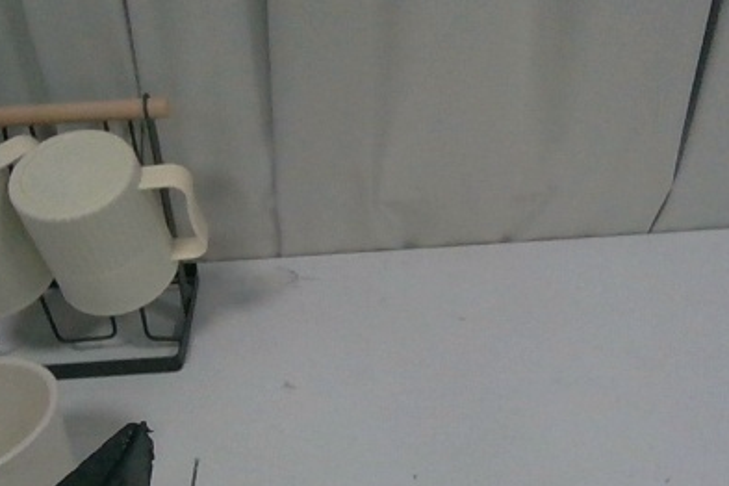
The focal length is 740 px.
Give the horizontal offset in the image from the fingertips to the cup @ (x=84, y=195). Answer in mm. Left: 168 mm
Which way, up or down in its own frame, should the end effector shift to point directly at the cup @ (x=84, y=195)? Down
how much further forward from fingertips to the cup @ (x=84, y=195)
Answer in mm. 307 mm
